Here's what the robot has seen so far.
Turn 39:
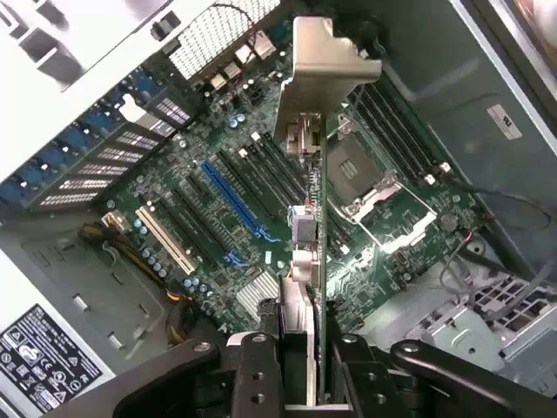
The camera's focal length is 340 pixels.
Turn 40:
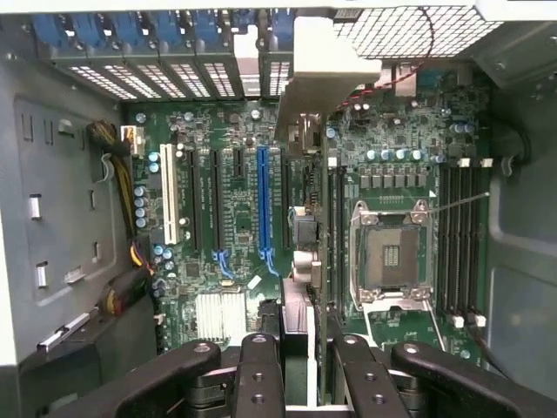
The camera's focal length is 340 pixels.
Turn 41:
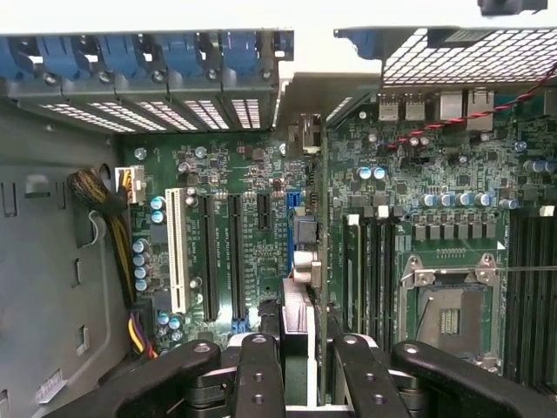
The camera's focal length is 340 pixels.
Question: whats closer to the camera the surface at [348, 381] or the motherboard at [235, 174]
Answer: The surface at [348, 381].

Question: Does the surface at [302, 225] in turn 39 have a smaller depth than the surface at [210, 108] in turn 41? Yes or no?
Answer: Yes.

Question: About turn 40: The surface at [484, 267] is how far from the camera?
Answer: ~32.1 centimeters.

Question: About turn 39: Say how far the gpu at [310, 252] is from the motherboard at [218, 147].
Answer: ~25.1 centimeters.

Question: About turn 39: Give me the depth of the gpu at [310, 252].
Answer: ~13.9 centimeters.

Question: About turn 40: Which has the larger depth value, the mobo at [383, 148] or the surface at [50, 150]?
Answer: The mobo at [383, 148].

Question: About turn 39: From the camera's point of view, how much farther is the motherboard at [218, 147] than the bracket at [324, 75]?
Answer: ~27.4 centimeters.

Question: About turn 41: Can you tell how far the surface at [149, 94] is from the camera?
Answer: ~13.3 centimeters.

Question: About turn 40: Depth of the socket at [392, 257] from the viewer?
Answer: ~31.7 centimeters.

